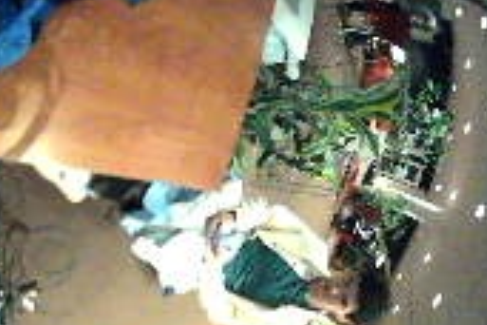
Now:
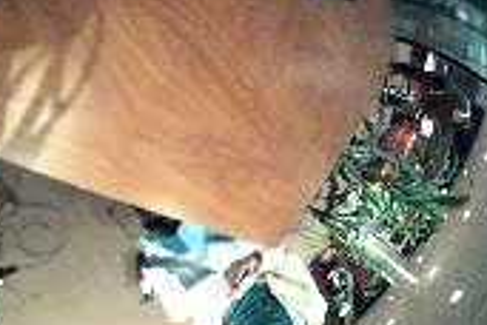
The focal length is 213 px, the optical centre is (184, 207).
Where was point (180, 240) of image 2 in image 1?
[147, 209]
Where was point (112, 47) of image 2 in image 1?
[17, 92]
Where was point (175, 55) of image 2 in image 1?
[47, 82]
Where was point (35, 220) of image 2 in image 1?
[45, 241]
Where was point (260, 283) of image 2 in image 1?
[252, 239]
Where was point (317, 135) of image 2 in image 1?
[196, 84]
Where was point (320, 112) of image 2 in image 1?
[187, 67]
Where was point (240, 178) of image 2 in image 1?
[128, 133]
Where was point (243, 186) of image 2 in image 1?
[136, 138]
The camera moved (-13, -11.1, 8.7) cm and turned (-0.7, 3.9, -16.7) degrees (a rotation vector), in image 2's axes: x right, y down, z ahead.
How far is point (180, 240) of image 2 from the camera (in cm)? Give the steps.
Match in image 1: (147, 209)
Lens distortion: small
Corrected for the turn = (147, 209) rotated by (0.7, -3.9, 16.7) degrees = (133, 193)
Disparity in x = 133 - 180 = -47 px
Pixels from centre = 133 - 184 = -51 px
Depth = (focal length · move right - pixels from centre · move ahead) / disparity = (213 · (-13) - (-51) · 8.7) / (-47) = (-2769 - (-443.7)) / (-47) = -2325.3 / (-47) = 49.5 cm
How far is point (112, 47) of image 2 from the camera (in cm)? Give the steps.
Match in image 1: (17, 92)
Lens distortion: too large to triangulate
Depth ≈ 9.7 cm
